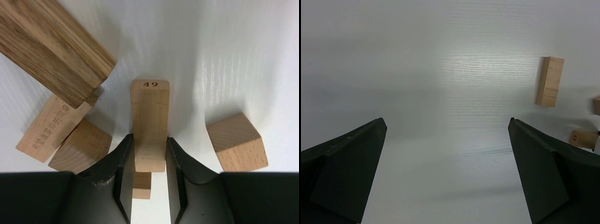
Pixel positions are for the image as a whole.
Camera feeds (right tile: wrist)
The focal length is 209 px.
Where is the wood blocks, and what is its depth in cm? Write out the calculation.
Pixel: (549, 80)
Endpoints: (545, 106), (554, 57)
Span in pixels = √((554 - 545)² + (106 - 57)²) = 50 px
Actual span ≈ 7.4 cm
Depth = focal length × actual span / span in pixels = 209 × 7.4 / 50 = 30.9 cm
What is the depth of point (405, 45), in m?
0.279
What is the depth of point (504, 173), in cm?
33.6
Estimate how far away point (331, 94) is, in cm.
27.1
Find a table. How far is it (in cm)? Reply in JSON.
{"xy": [469, 64], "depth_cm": 29.9}
